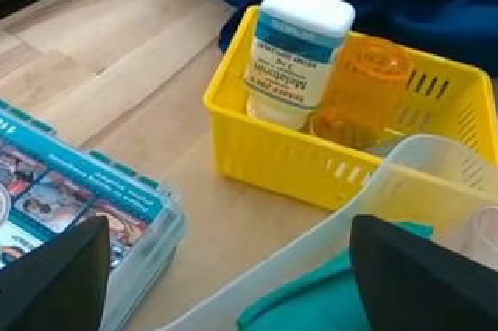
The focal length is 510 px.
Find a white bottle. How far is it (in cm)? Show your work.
Location: (305, 19)
Edge pixels: (253, 43), (330, 68)
Apparent span = √((330 - 253)² + (68 - 43)²) = 81 px
Actual span ≈ 4.4 cm
Depth = focal length × actual span / apparent span = 510 × 4.4 / 81 = 27.7 cm
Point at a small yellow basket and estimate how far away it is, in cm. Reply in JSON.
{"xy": [274, 157], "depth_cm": 26.2}
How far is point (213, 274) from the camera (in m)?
0.25
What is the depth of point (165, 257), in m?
0.22
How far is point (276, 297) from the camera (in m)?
0.21
